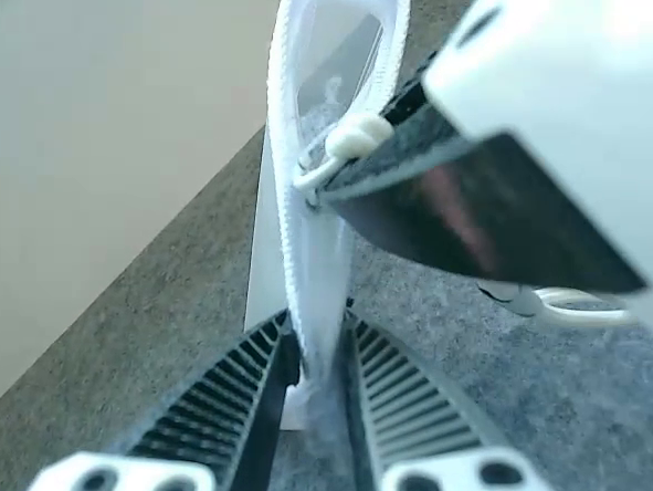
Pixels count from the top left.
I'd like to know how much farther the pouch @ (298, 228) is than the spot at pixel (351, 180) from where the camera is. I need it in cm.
Around 2.5 cm deeper.
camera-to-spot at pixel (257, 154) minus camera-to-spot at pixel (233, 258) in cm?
Approximately 5.9 cm.
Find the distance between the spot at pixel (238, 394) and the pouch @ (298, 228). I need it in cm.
Straight line: 4.0 cm.
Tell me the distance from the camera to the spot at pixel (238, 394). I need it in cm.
Roughly 9.8 cm.
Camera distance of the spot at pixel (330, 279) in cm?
That's 12.3 cm.
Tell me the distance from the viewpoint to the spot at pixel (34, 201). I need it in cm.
39.1 cm or so.
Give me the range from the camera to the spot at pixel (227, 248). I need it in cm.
The depth is 37.7 cm.
